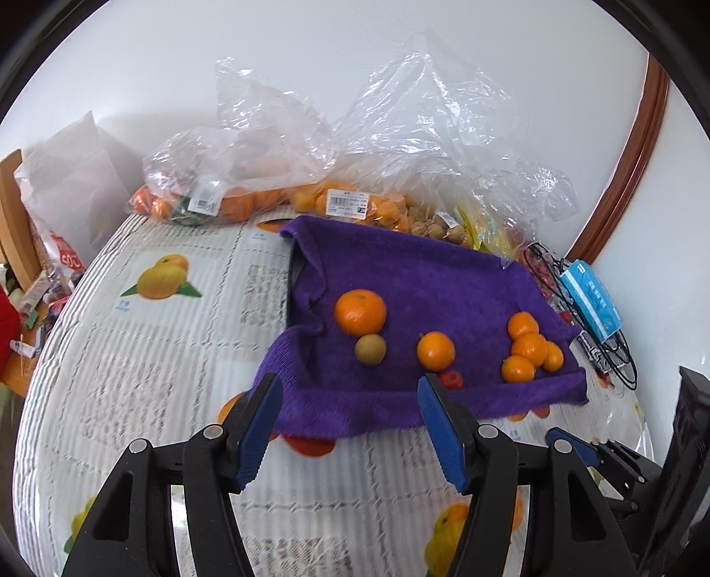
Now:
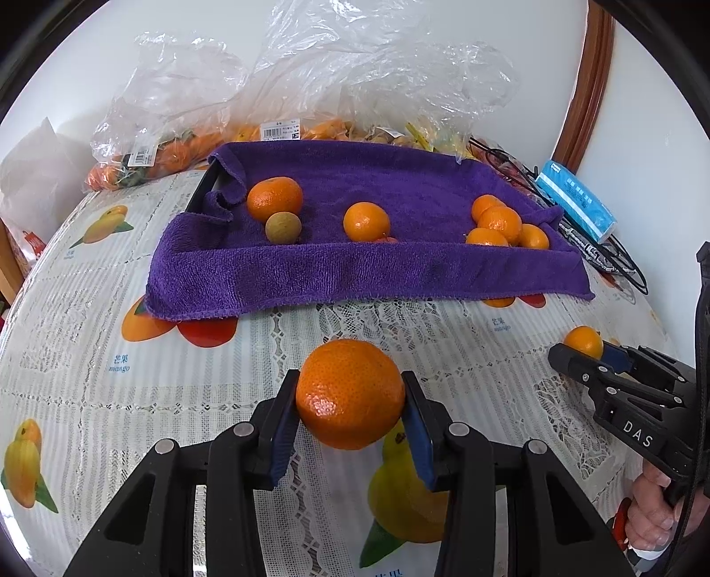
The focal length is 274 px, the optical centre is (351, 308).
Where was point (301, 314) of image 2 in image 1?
[386, 433]
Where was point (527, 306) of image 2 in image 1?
[536, 417]
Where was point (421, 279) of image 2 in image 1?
[473, 411]
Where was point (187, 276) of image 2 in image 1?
[307, 408]
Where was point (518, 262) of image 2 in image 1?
[539, 390]
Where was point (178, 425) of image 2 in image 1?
[295, 519]
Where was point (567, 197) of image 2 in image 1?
[585, 298]
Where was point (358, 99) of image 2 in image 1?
[426, 186]
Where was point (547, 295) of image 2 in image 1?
[552, 406]
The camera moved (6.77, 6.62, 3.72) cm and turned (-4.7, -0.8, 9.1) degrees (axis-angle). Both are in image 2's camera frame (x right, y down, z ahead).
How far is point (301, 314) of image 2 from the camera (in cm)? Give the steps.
Same point in image 1: (386, 433)
Lens distortion: too large to triangulate
Depth by eye ~ 15.3 cm
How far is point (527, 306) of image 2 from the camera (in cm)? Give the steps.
Same point in image 1: (536, 417)
Lens distortion: too large to triangulate
Depth by eye ~ 18.8 cm
